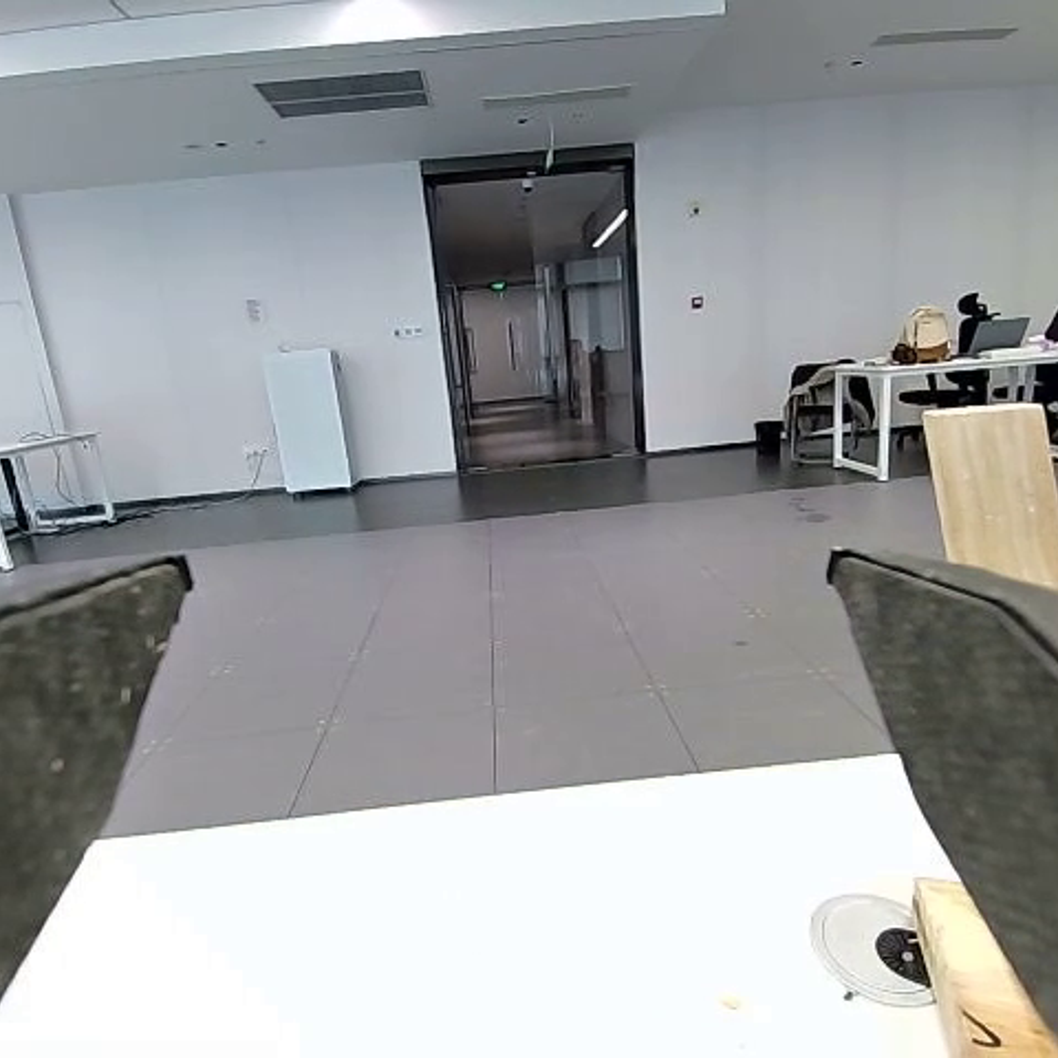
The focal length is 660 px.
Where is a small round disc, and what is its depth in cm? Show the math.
Position in the image: (873, 951)
Endpoints: (854, 894), (879, 1003)
Size in pixels = sqrt((879 - 854)^2 + (1003 - 894)^2) = 112 px
Real size ≈ 5.6 cm
Distance = focal length * real size / size in pixels = 660 * 5.6 / 112 = 33.0 cm
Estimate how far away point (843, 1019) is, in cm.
27.9
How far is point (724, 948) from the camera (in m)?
0.316
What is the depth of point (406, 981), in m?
0.310
